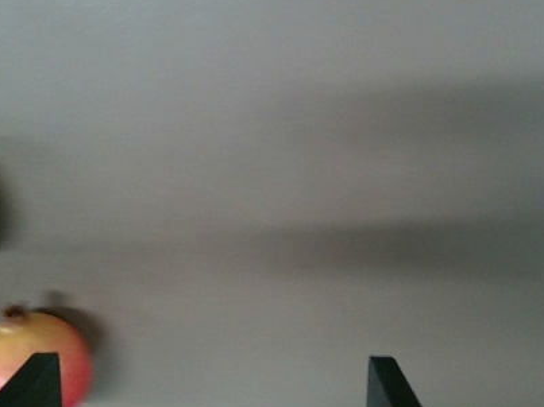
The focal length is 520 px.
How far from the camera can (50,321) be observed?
0.340 metres

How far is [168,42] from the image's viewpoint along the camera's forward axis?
0.963 ft

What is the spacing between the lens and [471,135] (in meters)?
0.291

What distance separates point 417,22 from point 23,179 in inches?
10.19

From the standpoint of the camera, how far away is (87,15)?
0.294m

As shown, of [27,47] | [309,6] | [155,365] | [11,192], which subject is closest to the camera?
[309,6]

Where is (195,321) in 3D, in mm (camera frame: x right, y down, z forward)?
(-52, 79, 351)

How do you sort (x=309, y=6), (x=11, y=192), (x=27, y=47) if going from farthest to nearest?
(x=11, y=192) → (x=27, y=47) → (x=309, y=6)

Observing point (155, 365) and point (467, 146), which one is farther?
point (155, 365)

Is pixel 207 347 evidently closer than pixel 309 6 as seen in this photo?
No

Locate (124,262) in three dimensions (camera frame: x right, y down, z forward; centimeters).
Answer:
(-9.7, 3.9, 34.3)

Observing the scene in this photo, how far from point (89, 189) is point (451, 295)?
0.234 m

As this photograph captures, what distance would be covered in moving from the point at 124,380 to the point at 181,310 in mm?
76

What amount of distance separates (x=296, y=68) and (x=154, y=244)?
0.471 ft

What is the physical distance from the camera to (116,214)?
333 millimetres

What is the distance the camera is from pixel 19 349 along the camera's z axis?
313 millimetres

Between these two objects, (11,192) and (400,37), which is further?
(11,192)

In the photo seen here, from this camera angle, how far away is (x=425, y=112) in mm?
289

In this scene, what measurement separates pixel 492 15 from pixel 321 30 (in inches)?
3.46

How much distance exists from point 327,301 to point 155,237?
11.6 centimetres

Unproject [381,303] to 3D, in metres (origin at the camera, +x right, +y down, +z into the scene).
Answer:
(0.068, 0.062, 0.330)

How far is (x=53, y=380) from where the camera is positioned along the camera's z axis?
146 millimetres

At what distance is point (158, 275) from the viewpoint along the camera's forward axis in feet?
1.126
